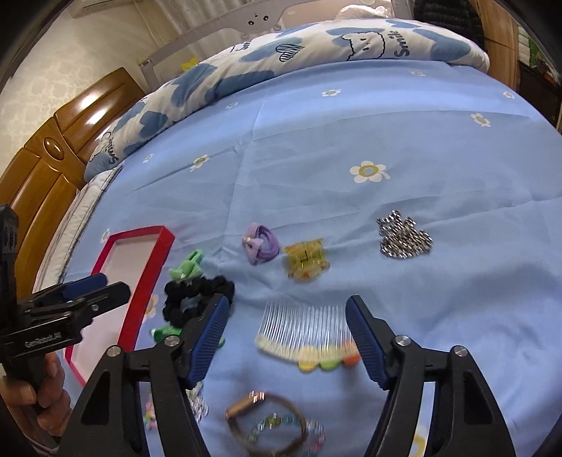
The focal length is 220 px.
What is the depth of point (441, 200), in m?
0.191
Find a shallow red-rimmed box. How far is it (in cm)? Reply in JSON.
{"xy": [131, 257], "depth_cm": 31.2}
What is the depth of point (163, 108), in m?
0.634
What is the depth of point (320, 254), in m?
0.194
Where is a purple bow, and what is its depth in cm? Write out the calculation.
Position in the image: (256, 251)
Endpoints: (244, 247), (274, 236)
Apparent size = sqrt((274 - 244)**2 + (247 - 236)**2) = 32 px
True size ~ 3.4 cm
Distance = focal length * true size / apparent size = 220 * 3.4 / 32 = 23.4 cm
